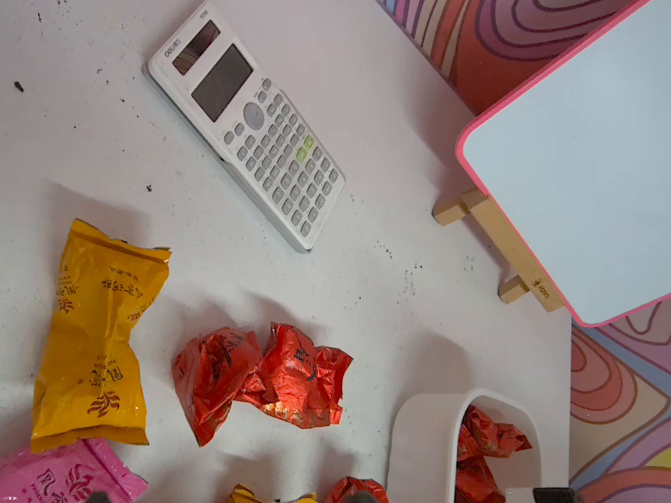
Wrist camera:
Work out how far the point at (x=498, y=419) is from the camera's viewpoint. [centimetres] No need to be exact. The depth is 45 centimetres.
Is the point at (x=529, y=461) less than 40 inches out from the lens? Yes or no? yes
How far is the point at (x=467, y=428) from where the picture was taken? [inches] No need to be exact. 17 inches, roughly.
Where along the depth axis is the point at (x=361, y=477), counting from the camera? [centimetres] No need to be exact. Close to 37 centimetres.
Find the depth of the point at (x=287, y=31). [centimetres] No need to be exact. Close to 37 centimetres.
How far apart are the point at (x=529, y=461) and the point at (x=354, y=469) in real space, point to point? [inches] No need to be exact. About 8 inches, straight-line.
